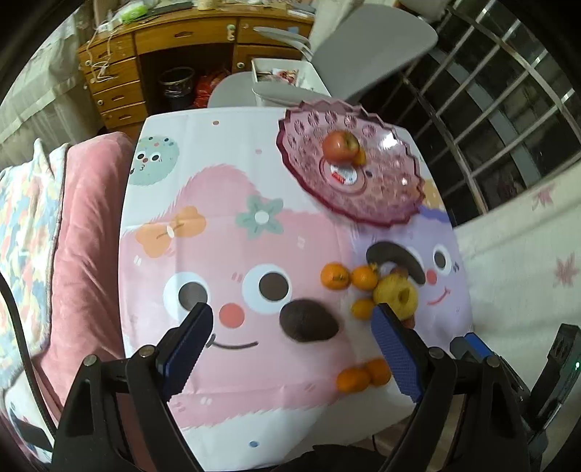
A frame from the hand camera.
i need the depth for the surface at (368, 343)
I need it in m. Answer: 0.306 m
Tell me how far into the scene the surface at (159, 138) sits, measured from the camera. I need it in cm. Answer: 33.4 cm
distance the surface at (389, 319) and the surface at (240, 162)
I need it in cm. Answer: 33.9 cm
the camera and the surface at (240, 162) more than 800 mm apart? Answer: no
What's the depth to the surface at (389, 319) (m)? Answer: 0.095 m
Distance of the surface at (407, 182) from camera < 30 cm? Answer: no
